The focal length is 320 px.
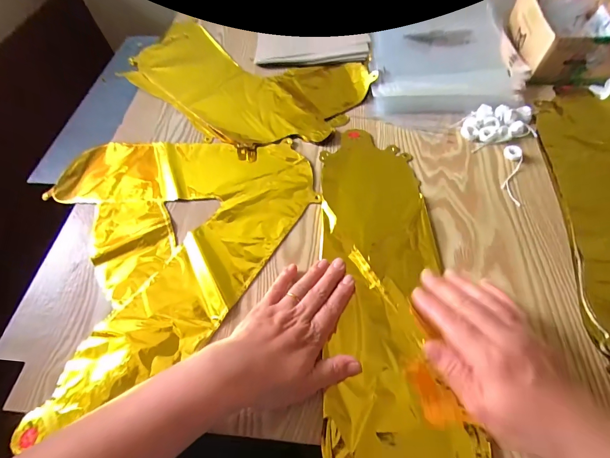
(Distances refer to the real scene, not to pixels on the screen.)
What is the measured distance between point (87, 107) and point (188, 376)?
594 mm

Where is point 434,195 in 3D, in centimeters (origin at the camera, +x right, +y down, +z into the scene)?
(16.3, -4.3, 40.4)

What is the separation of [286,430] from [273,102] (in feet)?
1.479

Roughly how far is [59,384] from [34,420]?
0.031 metres

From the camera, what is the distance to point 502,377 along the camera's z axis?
0.723 feet

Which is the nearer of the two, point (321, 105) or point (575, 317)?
point (575, 317)

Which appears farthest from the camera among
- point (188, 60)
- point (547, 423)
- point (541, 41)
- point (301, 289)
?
point (188, 60)

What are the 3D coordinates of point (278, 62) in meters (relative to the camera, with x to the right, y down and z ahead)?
(-0.048, -0.304, 0.584)

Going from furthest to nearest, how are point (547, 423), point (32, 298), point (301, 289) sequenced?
1. point (32, 298)
2. point (301, 289)
3. point (547, 423)

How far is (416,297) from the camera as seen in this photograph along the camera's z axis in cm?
28.8

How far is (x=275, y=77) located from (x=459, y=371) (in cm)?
51.5

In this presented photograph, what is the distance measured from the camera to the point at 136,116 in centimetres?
52.5

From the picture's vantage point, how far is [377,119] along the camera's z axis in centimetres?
48.2

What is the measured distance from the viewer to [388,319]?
0.320 m

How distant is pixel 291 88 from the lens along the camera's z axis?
0.536m

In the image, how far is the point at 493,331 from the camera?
0.242 m

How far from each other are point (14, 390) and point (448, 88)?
660 mm

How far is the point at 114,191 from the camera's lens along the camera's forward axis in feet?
1.432

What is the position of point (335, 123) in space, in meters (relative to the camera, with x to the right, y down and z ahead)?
(0.046, -0.160, 0.484)

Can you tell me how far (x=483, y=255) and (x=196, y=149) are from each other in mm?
405

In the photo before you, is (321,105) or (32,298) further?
(321,105)

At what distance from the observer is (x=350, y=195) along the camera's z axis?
40.5 cm

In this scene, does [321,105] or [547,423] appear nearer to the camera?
[547,423]
